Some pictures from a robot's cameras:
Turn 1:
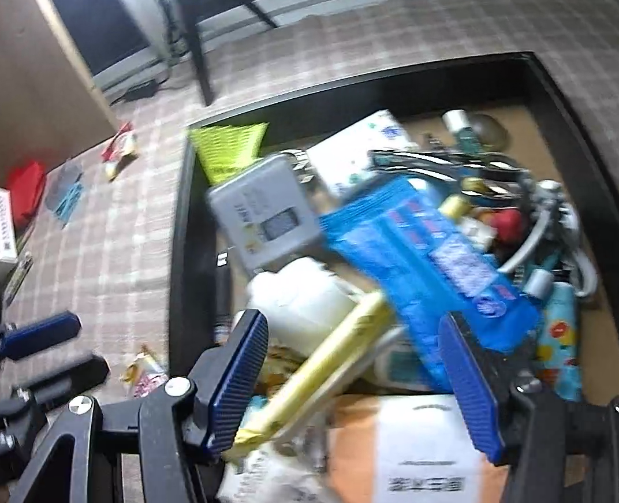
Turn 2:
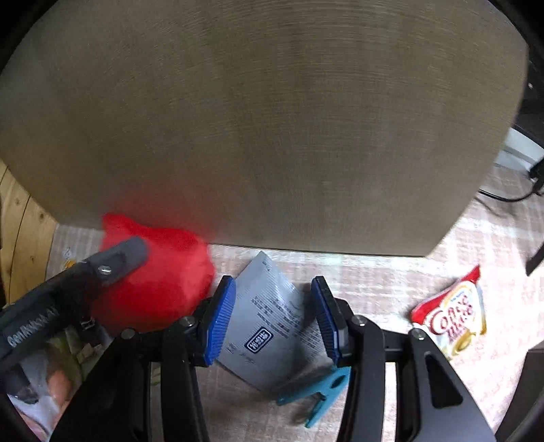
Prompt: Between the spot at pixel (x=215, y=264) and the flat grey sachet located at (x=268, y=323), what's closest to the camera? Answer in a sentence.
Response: In the depth comparison of the spot at pixel (x=215, y=264) and the flat grey sachet located at (x=268, y=323), the closer one is the flat grey sachet located at (x=268, y=323).

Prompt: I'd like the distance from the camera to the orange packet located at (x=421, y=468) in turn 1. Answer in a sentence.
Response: From the lens, the orange packet located at (x=421, y=468) in turn 1 is about 14.3 centimetres away.

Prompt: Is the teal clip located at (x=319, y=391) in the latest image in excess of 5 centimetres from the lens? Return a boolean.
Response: true

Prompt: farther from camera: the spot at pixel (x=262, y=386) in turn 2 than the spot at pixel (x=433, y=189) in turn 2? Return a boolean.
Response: true

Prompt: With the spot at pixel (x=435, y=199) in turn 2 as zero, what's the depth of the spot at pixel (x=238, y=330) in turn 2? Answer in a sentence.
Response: The additional distance from the camera to the spot at pixel (x=238, y=330) in turn 2, beyond the spot at pixel (x=435, y=199) in turn 2, is 3.5 centimetres.

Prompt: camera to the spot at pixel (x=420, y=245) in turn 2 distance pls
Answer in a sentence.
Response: The spot at pixel (x=420, y=245) in turn 2 is at a depth of 10.7 centimetres.

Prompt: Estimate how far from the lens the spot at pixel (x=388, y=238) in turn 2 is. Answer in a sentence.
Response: Along the camera's viewing axis, the spot at pixel (x=388, y=238) in turn 2 is 10.6 centimetres out.

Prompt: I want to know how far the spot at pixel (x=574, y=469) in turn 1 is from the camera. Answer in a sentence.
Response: The camera sees the spot at pixel (x=574, y=469) in turn 1 at a depth of 14.5 centimetres.

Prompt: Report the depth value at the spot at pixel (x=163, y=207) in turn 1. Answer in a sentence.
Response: The distance from the camera to the spot at pixel (x=163, y=207) in turn 1 is 31.3 centimetres.

